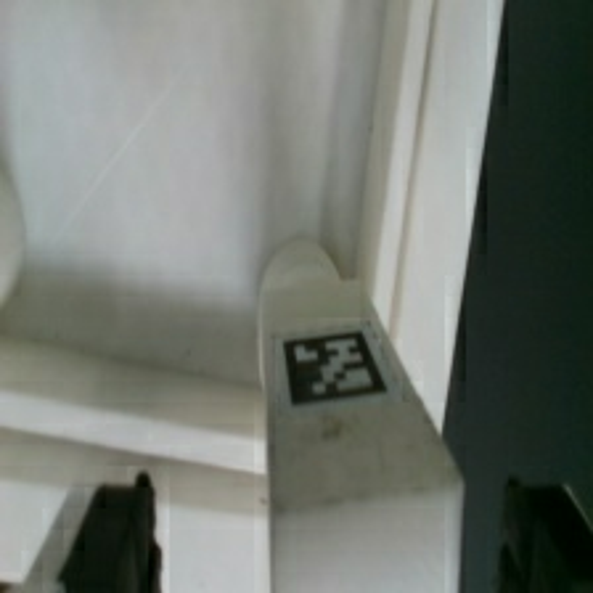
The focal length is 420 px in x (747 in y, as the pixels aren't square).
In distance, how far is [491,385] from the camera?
183 millimetres

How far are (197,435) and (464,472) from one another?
0.119m

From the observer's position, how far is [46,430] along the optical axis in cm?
13.7

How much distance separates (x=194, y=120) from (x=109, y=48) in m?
0.031

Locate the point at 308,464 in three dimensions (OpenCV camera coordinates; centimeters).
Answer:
(0.1, 1.7, 7.5)

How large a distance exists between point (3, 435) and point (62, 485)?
0.84 inches

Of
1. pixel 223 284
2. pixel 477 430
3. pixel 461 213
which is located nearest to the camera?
pixel 461 213

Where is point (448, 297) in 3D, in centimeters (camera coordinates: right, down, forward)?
(5.1, 0.1, 14.3)

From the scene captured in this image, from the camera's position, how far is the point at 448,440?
184 millimetres

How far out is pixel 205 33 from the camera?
0.482 ft

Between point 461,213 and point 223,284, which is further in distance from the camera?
point 223,284

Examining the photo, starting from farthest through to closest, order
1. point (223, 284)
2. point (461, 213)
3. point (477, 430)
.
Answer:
point (477, 430) → point (223, 284) → point (461, 213)

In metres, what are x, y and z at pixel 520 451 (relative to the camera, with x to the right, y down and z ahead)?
(0.099, 0.041, 0.190)

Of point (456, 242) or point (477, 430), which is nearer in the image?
point (456, 242)

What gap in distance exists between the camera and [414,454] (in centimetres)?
7.5

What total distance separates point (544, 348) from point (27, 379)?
0.203m

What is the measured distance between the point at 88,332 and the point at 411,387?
0.123m

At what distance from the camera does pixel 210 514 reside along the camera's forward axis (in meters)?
0.148

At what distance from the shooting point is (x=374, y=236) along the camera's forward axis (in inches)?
5.71

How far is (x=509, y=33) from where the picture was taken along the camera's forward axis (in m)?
0.162

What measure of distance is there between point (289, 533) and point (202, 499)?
0.287 feet

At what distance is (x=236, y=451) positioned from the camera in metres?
0.146

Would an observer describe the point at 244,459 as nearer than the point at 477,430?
Yes
